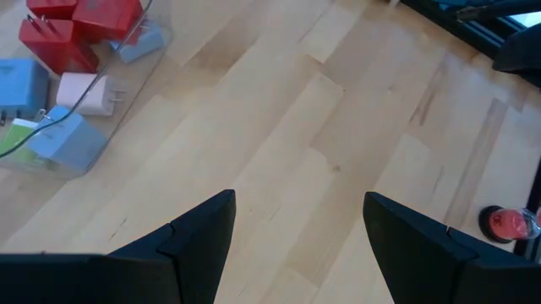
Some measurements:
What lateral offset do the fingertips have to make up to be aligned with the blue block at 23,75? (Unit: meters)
0.270 m left.
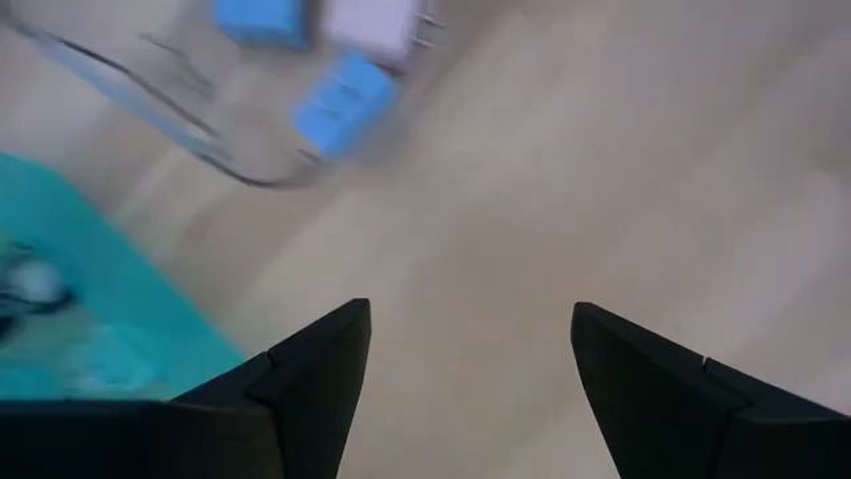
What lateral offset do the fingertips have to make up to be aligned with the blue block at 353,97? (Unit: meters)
0.046 m left.
